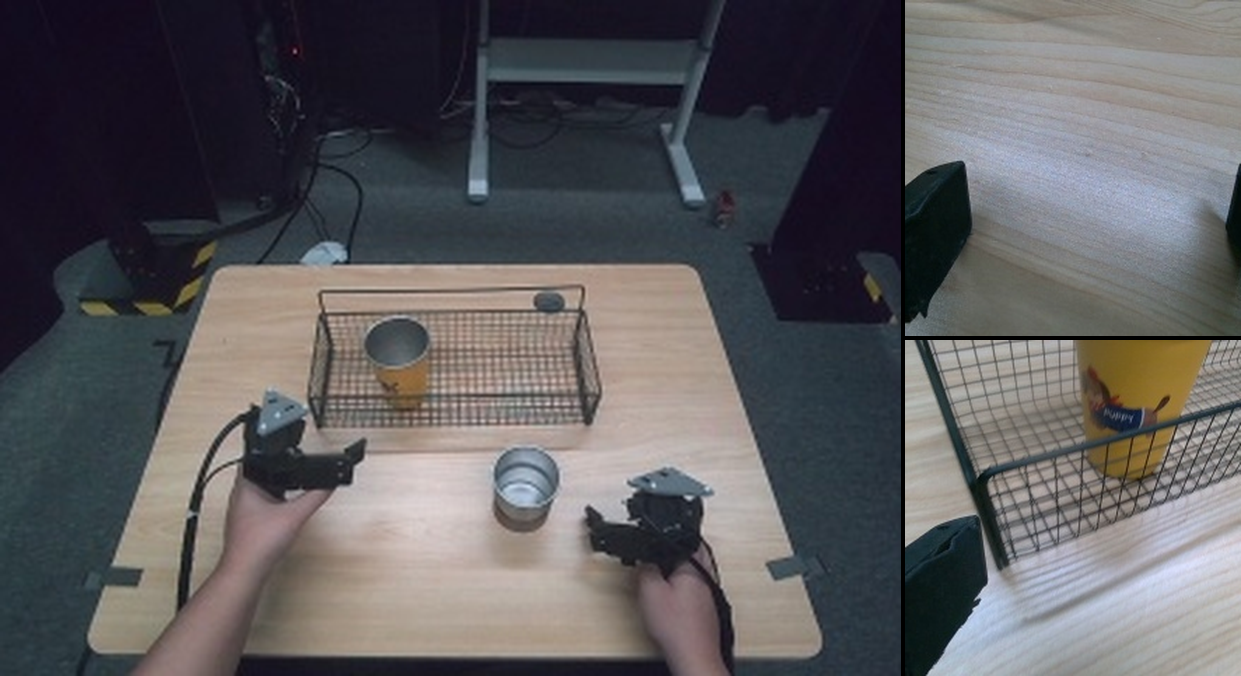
(1) distance camera the yellow cup at 1133,403
Solution: I'd estimate 164 mm.
(2) Would you say the spot at pixel 968,572 is behind the spot at pixel 1087,414, depth-wise, from the camera's view?
Solution: No.
(3) What's the depth of the spot at pixel 924,426 in this frame?
Solution: Roughly 255 mm.
(4) Estimate, in the real 3D scene, the distance from the yellow cup at 1133,403 to the spot at pixel 1019,454.
Solution: Just about 106 mm.
(5) What's the range from the camera to the spot at pixel 1185,397?
Solution: It's roughly 174 mm from the lens.
(6) The spot at pixel 1019,454 closer than 500 mm to the lens?
Solution: Yes.
(7) the depth at the spot at pixel 1132,517?
Solution: About 205 mm from the camera.
